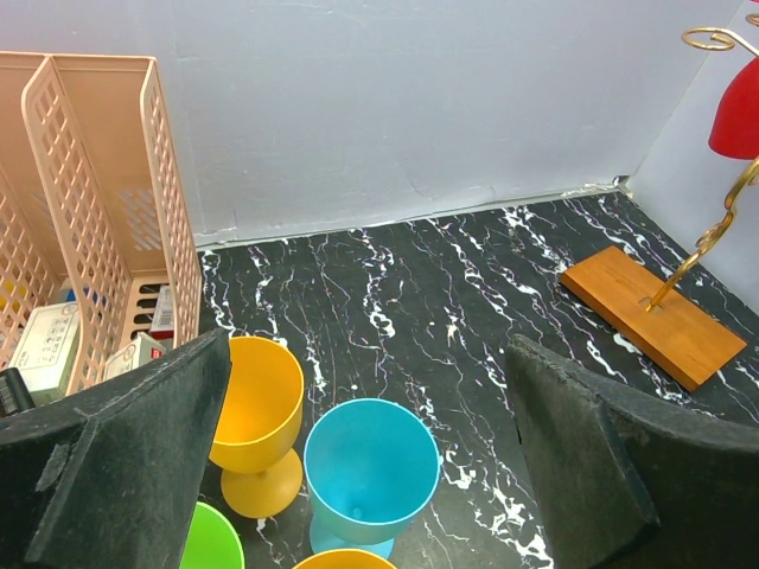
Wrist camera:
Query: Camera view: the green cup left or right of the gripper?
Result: Left.
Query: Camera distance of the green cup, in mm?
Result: About 270 mm.
